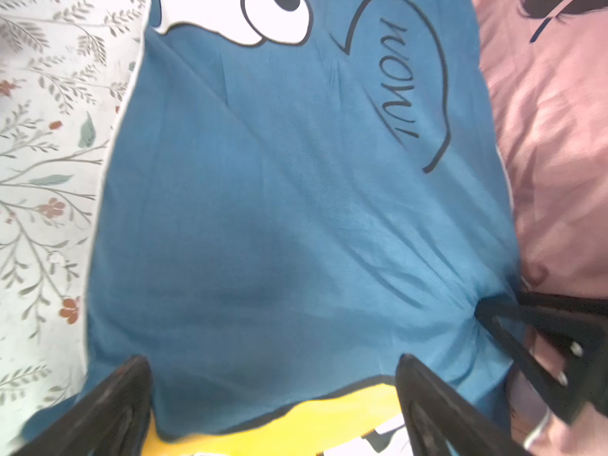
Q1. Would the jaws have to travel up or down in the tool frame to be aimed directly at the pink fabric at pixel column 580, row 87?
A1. up

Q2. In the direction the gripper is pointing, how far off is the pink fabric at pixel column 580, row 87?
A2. 7.8 inches

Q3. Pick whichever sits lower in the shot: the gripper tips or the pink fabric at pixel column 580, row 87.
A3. the gripper tips

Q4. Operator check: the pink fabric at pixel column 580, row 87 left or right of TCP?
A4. right

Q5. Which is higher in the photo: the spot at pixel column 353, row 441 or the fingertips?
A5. the fingertips

